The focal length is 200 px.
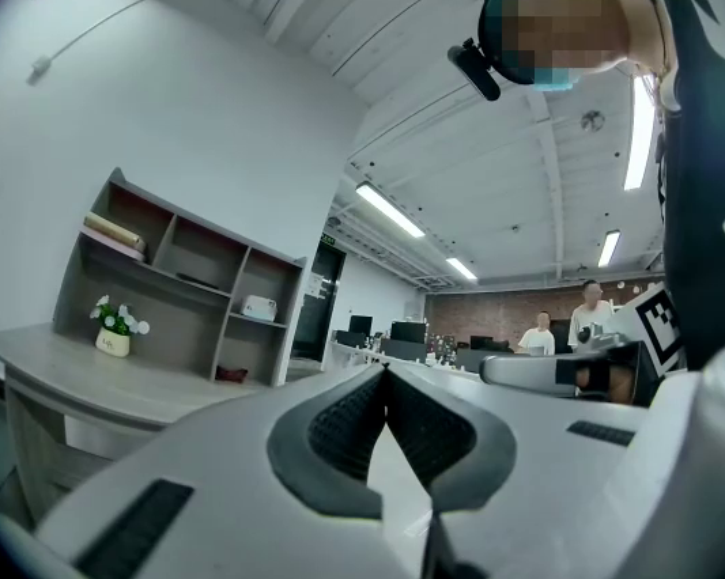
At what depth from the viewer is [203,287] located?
0.665m

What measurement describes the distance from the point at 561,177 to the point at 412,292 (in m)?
4.279

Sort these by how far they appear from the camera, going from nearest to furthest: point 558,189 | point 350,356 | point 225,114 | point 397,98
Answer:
point 225,114, point 397,98, point 558,189, point 350,356

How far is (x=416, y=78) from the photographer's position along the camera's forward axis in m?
1.100

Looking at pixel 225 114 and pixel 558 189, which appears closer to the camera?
pixel 225 114

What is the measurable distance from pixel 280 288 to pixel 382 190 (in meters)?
2.209

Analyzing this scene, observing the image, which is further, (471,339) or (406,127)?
(471,339)

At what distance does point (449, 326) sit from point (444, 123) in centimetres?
469.4

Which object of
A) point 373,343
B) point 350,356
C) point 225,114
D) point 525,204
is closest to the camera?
point 225,114

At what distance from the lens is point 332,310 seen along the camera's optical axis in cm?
412.0

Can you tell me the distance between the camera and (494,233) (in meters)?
2.895

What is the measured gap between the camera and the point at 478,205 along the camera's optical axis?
94.77 inches

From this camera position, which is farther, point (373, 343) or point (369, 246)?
point (369, 246)

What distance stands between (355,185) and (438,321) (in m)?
4.282

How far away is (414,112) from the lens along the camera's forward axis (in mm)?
1405

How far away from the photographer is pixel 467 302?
16.101ft

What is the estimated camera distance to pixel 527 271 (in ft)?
12.650

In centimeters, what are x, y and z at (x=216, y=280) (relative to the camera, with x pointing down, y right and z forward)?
(-2.6, -62.6, 79.2)

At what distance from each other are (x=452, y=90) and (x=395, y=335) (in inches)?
120.62

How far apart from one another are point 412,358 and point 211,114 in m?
3.031

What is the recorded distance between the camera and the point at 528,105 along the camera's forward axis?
0.979m

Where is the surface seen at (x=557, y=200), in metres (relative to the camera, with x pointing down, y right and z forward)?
(-0.966, 2.206, 1.603)

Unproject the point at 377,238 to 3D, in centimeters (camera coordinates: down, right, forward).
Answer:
(-92.6, 26.7, 361.6)
